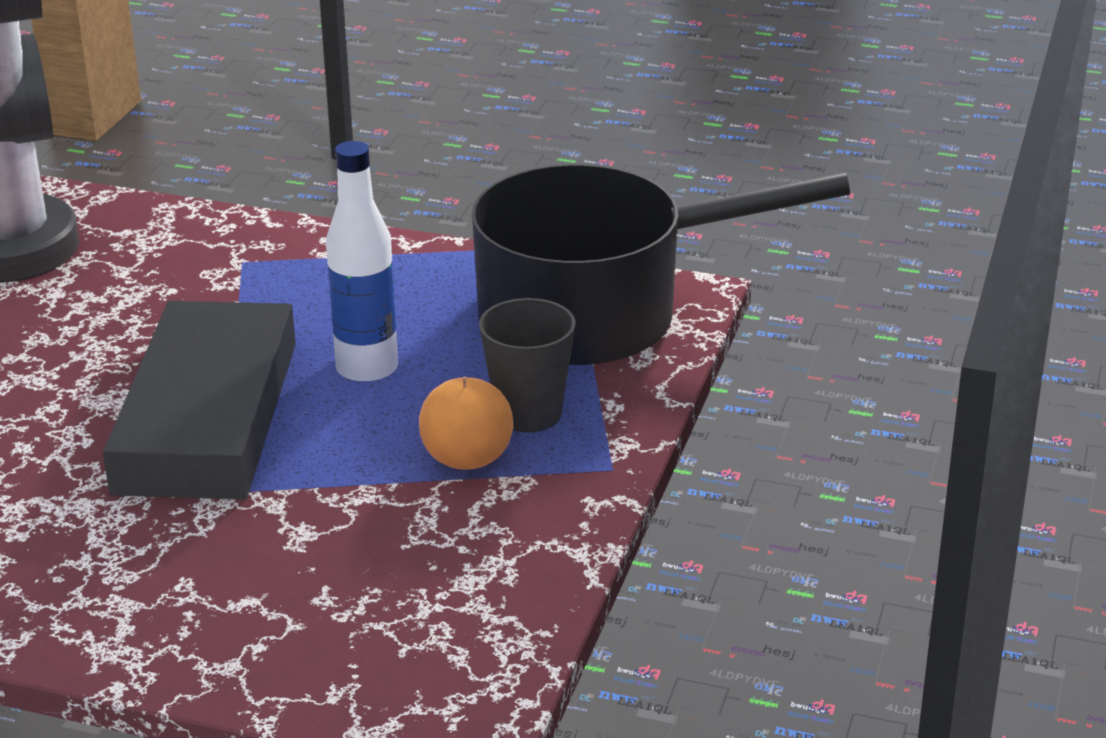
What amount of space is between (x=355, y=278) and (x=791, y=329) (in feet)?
5.378

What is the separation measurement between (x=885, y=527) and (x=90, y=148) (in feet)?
6.102

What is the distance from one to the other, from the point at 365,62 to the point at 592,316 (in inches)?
98.83

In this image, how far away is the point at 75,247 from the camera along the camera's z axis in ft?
7.059

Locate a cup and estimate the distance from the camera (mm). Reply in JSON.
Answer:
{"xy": [529, 358], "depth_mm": 1811}

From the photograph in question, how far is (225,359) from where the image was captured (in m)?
1.888

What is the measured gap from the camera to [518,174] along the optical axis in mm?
2049

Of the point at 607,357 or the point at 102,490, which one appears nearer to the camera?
the point at 102,490

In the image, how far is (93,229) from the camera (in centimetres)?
219.9

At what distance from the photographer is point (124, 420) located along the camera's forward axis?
1.805m

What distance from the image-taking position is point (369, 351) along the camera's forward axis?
1925mm

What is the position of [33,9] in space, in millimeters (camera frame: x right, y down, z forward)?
(-476, -329, 1872)

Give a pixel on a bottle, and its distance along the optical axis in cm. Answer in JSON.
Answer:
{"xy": [360, 273], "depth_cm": 187.9}

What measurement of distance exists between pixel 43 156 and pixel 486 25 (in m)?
1.046

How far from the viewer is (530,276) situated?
6.293ft

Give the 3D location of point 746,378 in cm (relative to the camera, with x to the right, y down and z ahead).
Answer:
(31.2, 1.5, 329.1)

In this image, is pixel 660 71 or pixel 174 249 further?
pixel 660 71

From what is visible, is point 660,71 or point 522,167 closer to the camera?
point 522,167

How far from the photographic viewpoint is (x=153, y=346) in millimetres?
1909
